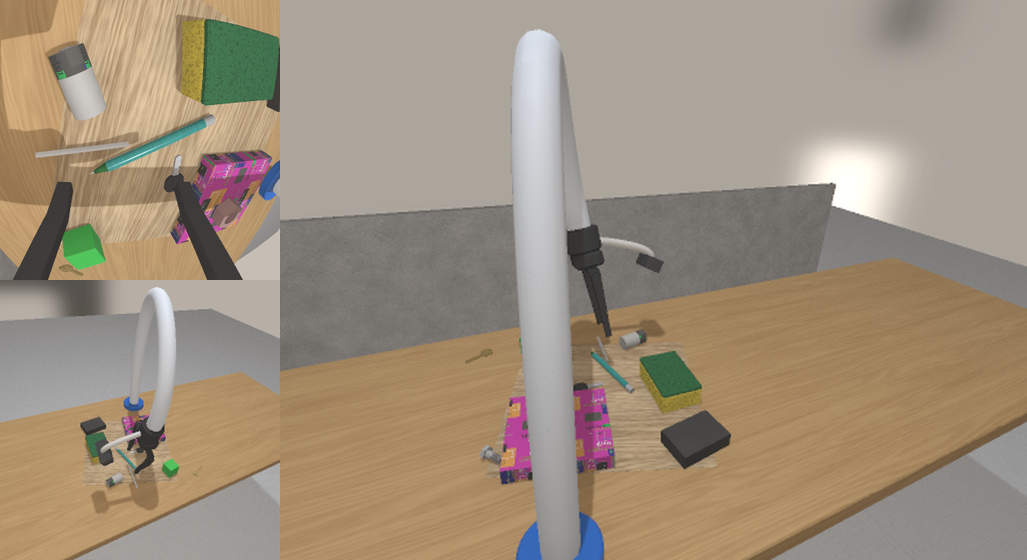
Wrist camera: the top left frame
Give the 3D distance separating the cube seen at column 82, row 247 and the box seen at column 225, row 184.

18.7 cm.

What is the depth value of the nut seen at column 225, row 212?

24.5 cm.

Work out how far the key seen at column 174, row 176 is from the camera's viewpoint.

22.4 cm.

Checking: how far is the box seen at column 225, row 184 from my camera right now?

23.8 cm.

